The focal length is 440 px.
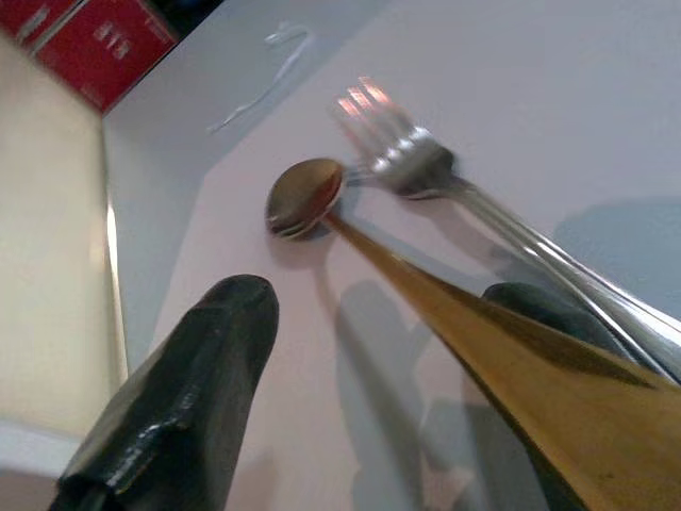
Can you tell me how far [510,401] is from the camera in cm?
6.9

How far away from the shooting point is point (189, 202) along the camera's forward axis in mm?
263

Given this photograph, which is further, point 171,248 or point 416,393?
point 171,248

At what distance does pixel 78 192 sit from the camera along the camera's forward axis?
0.348 m

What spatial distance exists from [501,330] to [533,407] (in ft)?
0.054

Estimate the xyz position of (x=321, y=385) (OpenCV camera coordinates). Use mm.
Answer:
(-6, 40, 134)

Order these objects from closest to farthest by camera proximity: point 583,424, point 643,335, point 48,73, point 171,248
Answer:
point 583,424
point 643,335
point 171,248
point 48,73

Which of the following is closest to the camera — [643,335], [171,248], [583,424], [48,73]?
[583,424]

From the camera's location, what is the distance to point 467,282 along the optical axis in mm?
125

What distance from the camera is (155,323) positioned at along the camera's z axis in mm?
208

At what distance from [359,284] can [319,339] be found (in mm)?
23

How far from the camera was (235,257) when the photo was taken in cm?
20.0

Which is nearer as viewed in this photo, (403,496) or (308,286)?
(403,496)

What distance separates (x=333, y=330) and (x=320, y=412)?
0.027m

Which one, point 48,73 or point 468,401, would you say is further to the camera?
point 48,73

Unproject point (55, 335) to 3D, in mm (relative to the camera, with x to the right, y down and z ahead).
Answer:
(-137, 39, 207)

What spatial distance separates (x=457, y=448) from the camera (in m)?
0.103

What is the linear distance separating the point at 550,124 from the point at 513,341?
9.2 cm

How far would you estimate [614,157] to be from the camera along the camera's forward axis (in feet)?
0.392

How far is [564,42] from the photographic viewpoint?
0.156m

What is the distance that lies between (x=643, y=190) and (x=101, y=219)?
35.4 cm

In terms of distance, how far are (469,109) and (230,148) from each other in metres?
0.163

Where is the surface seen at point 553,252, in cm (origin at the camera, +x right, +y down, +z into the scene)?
(5.6, -0.1, 11.3)
